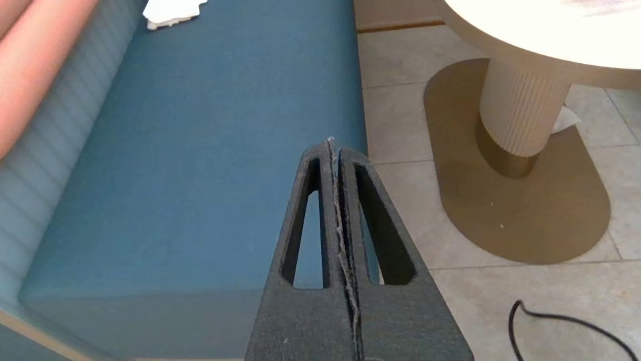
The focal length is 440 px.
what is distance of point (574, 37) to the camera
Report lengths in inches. about 15.2 in
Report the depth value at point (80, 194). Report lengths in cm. about 75.2 cm
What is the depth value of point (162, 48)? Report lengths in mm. about 978 mm
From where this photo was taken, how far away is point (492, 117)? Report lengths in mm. about 1109 mm
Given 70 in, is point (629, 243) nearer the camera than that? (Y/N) Y
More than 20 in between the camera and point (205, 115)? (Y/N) Y
